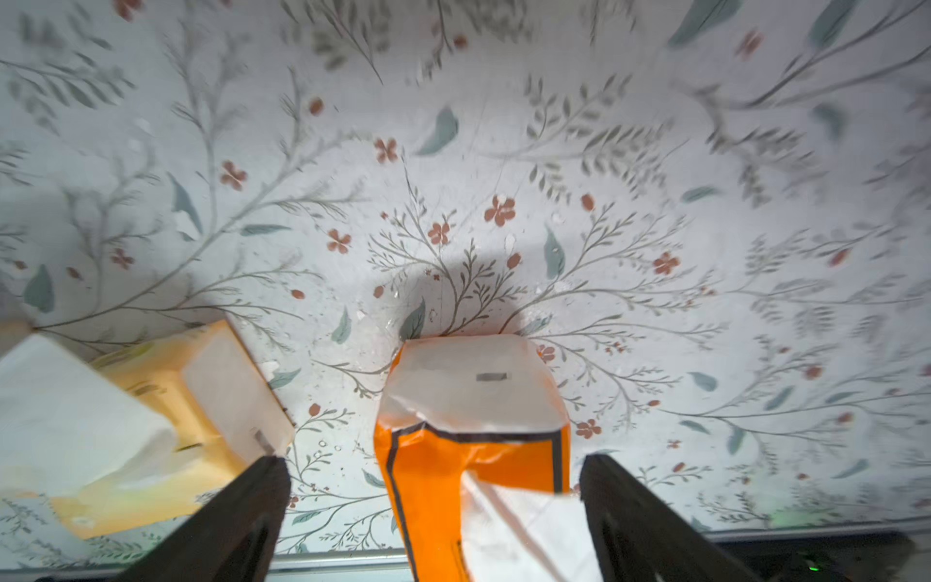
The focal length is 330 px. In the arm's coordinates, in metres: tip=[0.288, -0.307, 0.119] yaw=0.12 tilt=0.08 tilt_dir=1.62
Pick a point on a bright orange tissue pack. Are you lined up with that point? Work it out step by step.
Bright orange tissue pack: pixel (470, 409)
Where the gripper would land: (442, 302)
Gap right in the picture ≈ 0.012 m
Gap up in the picture ≈ -0.024 m
Picture right, in the arm's axes = (cos(yaw), sin(yaw)) = (cos(0.12), sin(0.12)) = (0.993, 0.120)
Picture up, in the arm's axes = (-sin(yaw), cos(yaw)) = (-0.120, 0.993)
Move = gap right * picture right + gap up * picture up = 0.012 * (0.993, 0.120) + (-0.024) * (-0.120, 0.993) = (0.015, -0.022) m
Goal = tip + move = (0.288, -0.307) + (0.015, -0.022) = (0.303, -0.329) m
Length of the move = sqrt(0.015^2 + (-0.022)^2) = 0.027 m
Lined up (within 0.02 m)? 0.027 >= 0.02, so no
